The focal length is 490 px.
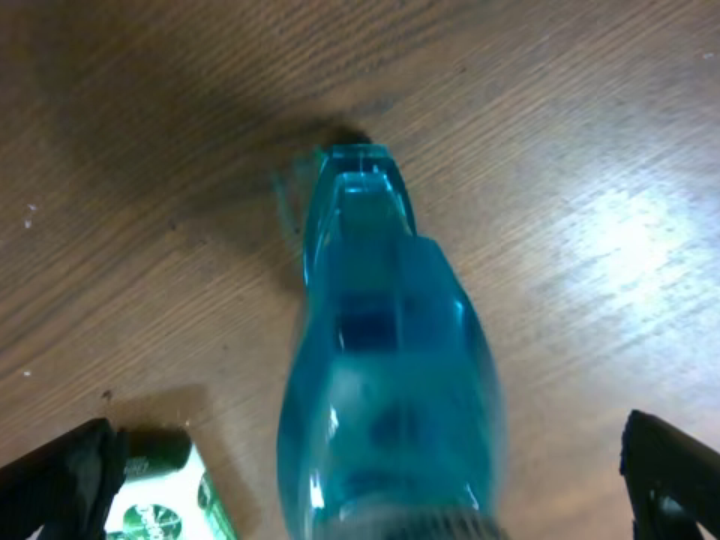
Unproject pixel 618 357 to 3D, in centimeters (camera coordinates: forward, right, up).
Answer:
(23.0, 12.2, -4.1)

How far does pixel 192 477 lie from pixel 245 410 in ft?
0.12

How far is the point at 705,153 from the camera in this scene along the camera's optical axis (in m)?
0.19

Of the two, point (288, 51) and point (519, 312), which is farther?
point (519, 312)

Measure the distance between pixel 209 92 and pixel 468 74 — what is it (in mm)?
94

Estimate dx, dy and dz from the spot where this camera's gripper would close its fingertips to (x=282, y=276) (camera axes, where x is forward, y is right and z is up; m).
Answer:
(0.111, -0.031, 0.032)

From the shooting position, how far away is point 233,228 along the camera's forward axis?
7.73 inches

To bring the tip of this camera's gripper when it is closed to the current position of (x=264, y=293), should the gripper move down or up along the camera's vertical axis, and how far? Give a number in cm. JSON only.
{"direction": "up", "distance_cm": 2.5}

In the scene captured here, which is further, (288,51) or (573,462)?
(573,462)

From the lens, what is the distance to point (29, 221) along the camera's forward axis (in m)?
0.19

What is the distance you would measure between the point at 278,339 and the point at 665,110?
18.1cm

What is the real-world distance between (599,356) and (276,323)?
0.493 ft

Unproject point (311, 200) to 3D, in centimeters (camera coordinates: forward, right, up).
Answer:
(19.0, -1.9, 2.7)

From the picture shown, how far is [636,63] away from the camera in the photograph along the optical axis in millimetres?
177

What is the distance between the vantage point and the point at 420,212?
0.20m

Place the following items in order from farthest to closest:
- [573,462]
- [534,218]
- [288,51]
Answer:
[573,462] > [534,218] > [288,51]

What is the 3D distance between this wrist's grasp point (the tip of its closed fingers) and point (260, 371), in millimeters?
138

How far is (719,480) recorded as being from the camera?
2.68 inches

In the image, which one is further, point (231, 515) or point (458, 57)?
point (231, 515)

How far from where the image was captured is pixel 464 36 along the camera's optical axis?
17.1 centimetres

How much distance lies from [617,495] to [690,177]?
6.95 inches

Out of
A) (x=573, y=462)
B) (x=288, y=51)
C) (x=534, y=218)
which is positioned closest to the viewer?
(x=288, y=51)

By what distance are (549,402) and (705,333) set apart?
0.08 metres

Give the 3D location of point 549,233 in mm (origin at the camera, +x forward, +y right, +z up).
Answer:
(202, 79, 15)

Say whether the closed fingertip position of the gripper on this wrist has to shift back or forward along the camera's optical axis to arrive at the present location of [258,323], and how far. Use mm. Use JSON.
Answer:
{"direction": "forward", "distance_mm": 119}

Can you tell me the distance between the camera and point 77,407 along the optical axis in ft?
0.75

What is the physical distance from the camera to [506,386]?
9.20 inches
